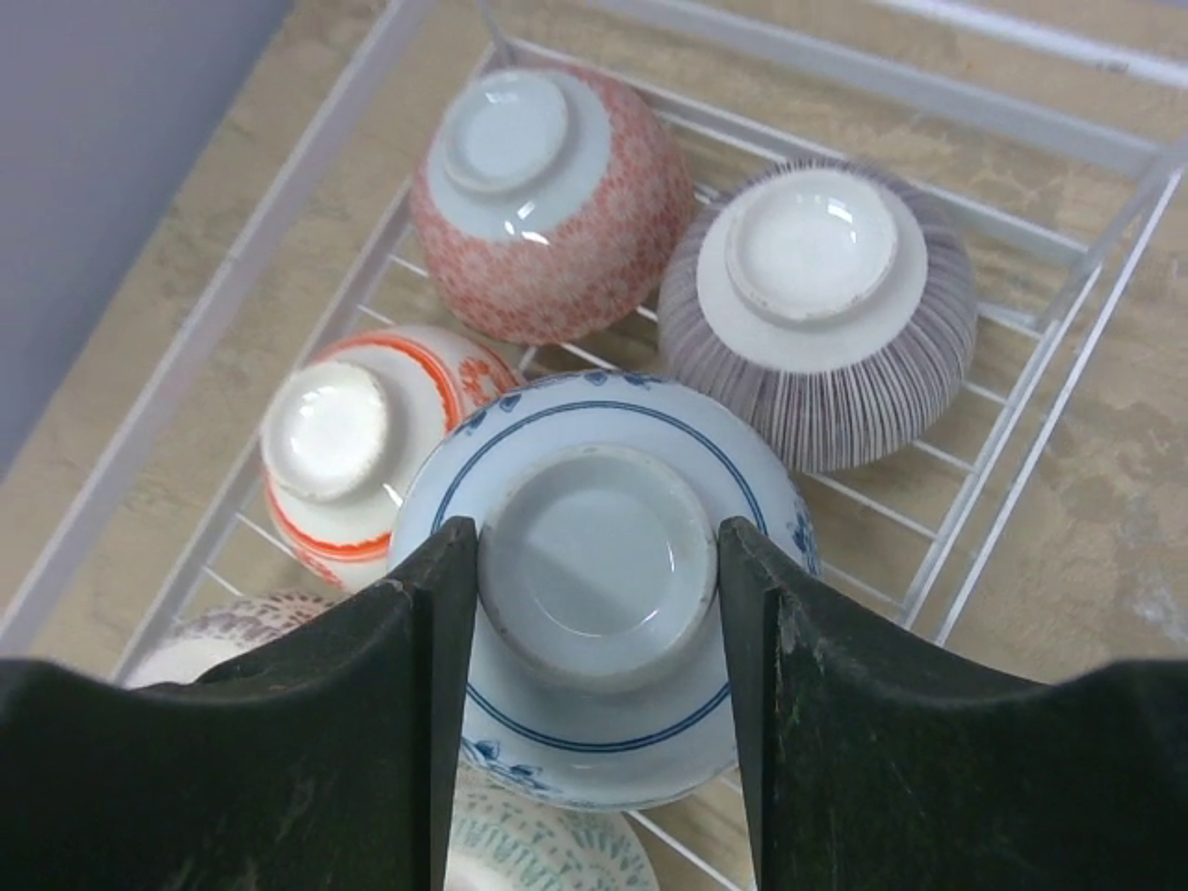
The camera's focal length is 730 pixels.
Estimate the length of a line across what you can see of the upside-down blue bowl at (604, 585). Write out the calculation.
Physical span ≈ 9.8 cm
Edges: (504, 782), (678, 382)
Span in pixels = sqrt((678 - 504)^2 + (782 - 382)^2) = 436 px
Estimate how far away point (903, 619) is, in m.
0.23
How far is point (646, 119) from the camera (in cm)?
26.8
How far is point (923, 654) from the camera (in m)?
0.08
